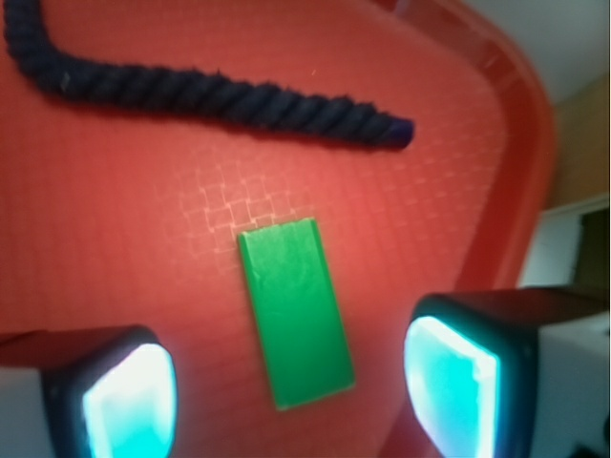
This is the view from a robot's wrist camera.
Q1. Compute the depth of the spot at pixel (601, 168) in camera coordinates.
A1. Approximately 124 mm.

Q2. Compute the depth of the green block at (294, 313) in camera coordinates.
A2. Approximately 107 mm.

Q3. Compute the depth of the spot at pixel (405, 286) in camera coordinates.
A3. Approximately 132 mm.

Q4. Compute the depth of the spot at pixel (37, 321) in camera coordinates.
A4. Approximately 104 mm.

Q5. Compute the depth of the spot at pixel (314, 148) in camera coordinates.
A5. Approximately 135 mm.

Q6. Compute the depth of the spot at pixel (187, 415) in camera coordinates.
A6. Approximately 107 mm.

